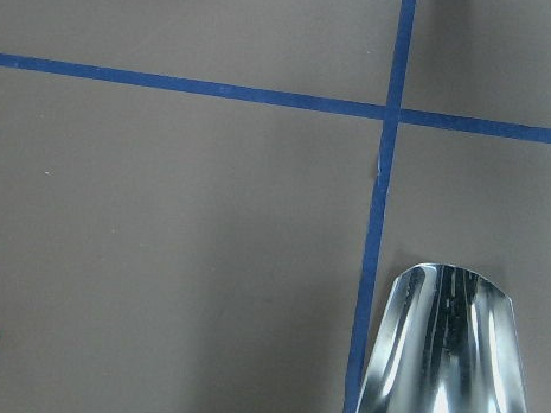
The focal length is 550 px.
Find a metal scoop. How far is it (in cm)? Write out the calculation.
Position in the image: (446, 357)
Edges: (376, 338), (516, 338)
Span in pixels = 516 - 376 = 140 px
Real span: about 8.5 cm
Distance = focal length * real span / span in pixels = 550 * 8.5 / 140 = 33.4 cm
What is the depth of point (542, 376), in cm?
34.0
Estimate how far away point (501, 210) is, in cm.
36.1
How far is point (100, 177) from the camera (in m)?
0.40
